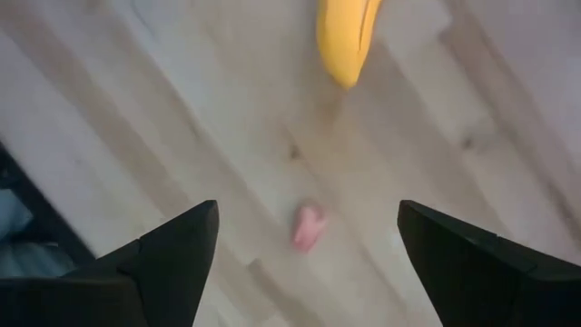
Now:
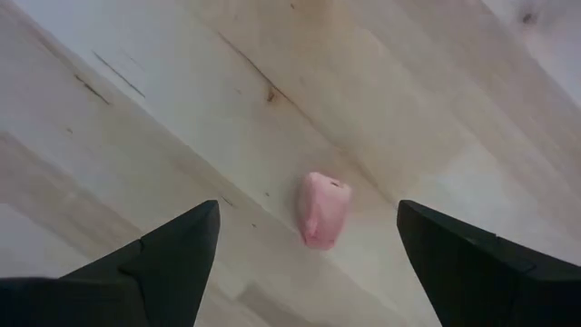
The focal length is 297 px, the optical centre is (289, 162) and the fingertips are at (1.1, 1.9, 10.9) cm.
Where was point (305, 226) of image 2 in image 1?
[294, 235]
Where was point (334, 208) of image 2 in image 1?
[314, 229]
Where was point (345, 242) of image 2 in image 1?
[317, 251]
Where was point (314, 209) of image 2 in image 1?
[302, 227]
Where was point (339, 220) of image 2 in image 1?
[315, 237]
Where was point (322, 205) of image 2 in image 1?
[307, 225]
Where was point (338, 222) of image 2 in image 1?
[314, 238]
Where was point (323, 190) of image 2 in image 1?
[309, 217]
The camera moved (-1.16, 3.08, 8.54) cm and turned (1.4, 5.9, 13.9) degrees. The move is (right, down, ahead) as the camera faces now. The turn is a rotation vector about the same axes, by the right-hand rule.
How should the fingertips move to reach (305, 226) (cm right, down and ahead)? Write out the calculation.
Same point in image 1: (294, 235)
Lens distortion: small
Corrected for the turn = (294, 235) rotated by (-1.4, -5.9, -13.9) degrees = (282, 243)
Shift in x = 282 − 305 = -23 px
Pixels from centre = 282 − 289 = -7 px
Depth = (focal length × move right − pixels from centre × move ahead) ÷ shift = (297 × (-1.16) − (-7) × 8.54) ÷ (-23) = (-344.52 − (-59.78)) ÷ (-23) = -284.74 ÷ (-23) = 12.4 cm
Right of the camera = (x − centre x) × depth ÷ focal length = (305 − 289) × 12.4 ÷ 297 = 0.7 cm
Down from the camera = (y − centre y) × depth ÷ focal length = (226 − 162) × 12.4 ÷ 297 = 2.7 cm
From the fingertips = (right, down, depth) − fingertips = (0.7, 2.7, 12.4) − (1.1, 1.9, 10.9) = (-0.4, 0.8, 1.5) cm
Between the fingers? maybe
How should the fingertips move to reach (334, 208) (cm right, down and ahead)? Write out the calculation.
Same point in image 1: (314, 229)
Lens distortion: small
Corrected for the turn = (314, 229) rotated by (-1.4, -5.9, -13.9) degrees = (300, 232)
Shift in x = 300 − 334 = -34 px
Pixels from centre = 300 − 289 = 11 px
Depth = (focal length × move right − pixels from centre × move ahead) ÷ shift = (297 × (-1.16) − 11 × 8.54) ÷ (-34) = (-344.52 − 93.94) ÷ (-34) = -438.46 ÷ (-34) = 12.9 cm
Right of the camera = (x − centre x) × depth ÷ focal length = (334 − 289) × 12.9 ÷ 297 = 2.0 cm
Down from the camera = (y − centre y) × depth ÷ focal length = (208 − 162) × 12.9 ÷ 297 = 2.0 cm
From the fingertips = (right, down, depth) − fingertips = (2.0, 2.0, 12.9) − (1.1, 1.9, 10.9) = (0.9, 0.1, 2.0) cm
Between the fingers? no
